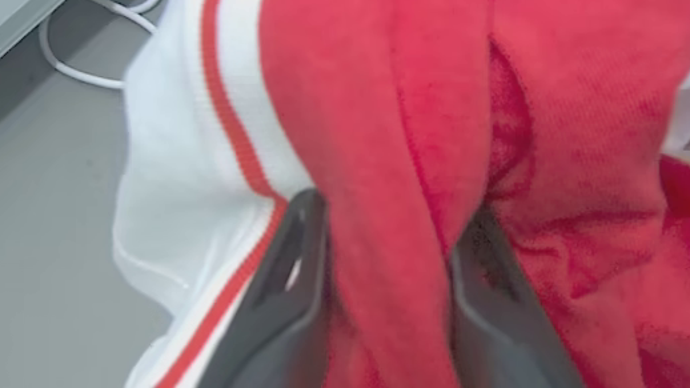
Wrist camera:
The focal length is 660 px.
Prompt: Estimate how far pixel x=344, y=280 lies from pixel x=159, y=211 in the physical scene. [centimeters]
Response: 5.0 centimeters

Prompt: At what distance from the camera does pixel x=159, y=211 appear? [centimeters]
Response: 12.1 centimeters

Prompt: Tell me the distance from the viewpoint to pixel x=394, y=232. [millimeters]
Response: 81 millimeters

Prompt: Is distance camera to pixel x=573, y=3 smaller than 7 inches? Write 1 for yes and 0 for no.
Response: 1

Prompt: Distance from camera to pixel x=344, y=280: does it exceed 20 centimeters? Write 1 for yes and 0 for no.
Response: 0

